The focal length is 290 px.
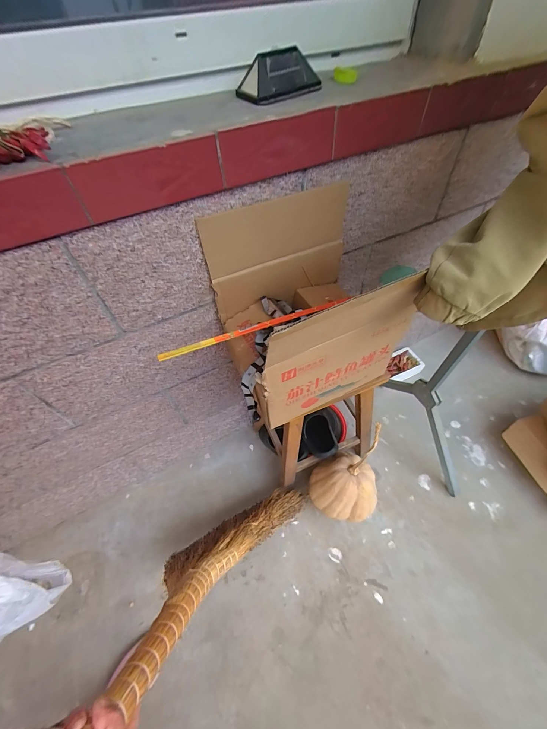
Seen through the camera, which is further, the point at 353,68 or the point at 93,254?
the point at 353,68

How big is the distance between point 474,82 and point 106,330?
2.640ft

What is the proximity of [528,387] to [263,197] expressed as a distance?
1230 millimetres

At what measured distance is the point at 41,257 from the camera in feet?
1.330

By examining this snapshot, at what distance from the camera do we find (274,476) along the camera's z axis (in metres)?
0.942

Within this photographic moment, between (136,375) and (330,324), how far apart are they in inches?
18.19

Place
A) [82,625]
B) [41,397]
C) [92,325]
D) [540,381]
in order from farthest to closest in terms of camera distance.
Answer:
1. [540,381]
2. [82,625]
3. [41,397]
4. [92,325]

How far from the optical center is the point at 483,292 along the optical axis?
0.337m

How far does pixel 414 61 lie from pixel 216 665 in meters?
1.380

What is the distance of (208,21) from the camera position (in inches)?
16.22

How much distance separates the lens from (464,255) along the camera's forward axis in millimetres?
355

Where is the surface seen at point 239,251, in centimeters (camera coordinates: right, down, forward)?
(-6.5, -21.3, 53.9)

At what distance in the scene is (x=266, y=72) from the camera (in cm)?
43.1

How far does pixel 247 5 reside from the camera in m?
0.432

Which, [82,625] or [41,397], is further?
[82,625]

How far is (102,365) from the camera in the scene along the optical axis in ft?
1.892

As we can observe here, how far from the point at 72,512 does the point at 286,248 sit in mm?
1007

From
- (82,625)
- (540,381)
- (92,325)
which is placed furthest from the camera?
(540,381)

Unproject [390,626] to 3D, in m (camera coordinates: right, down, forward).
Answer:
(0.296, 0.664, 0.729)

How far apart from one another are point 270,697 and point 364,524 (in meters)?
0.456

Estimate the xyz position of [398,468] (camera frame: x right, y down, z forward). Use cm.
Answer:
(41.8, 34.5, 95.5)

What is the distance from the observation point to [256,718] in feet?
2.119

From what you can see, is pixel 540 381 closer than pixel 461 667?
No
